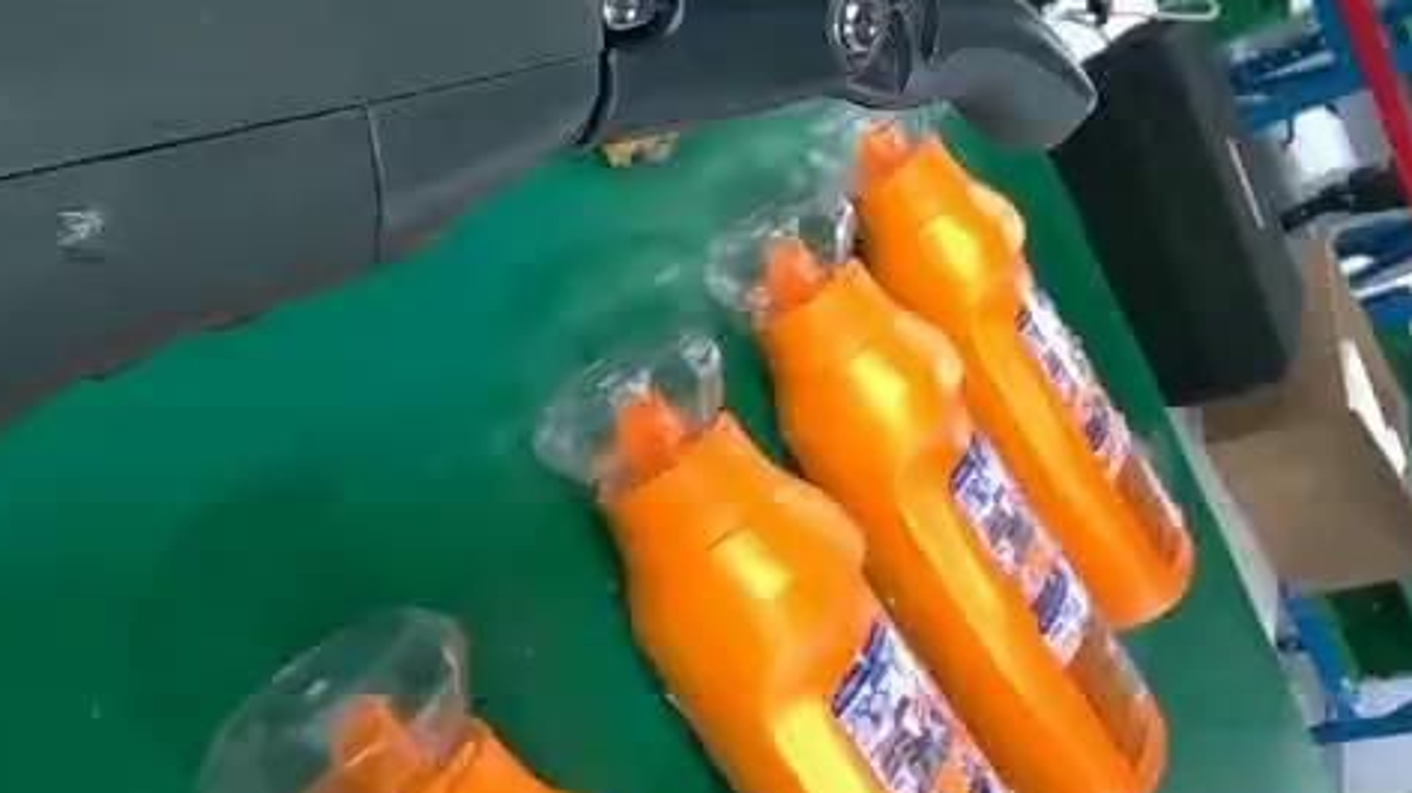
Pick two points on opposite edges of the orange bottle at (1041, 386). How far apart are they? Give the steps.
Real size ≈ 25.9 cm
Endpoints: (868, 130), (1182, 594)
Apparent size = √((1182 − 868)² + (594 − 130)²) = 560 px
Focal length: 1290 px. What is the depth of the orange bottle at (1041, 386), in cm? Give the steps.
Depth = focal length × real size / apparent size = 1290 × 25.9 / 560 = 59.7 cm
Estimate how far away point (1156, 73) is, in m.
0.80
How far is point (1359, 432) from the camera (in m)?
0.89
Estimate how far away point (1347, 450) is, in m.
0.90
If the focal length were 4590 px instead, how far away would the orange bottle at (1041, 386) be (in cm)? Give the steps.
Depth = focal length × real size / apparent size = 4590 × 25.9 / 560 = 212.3 cm
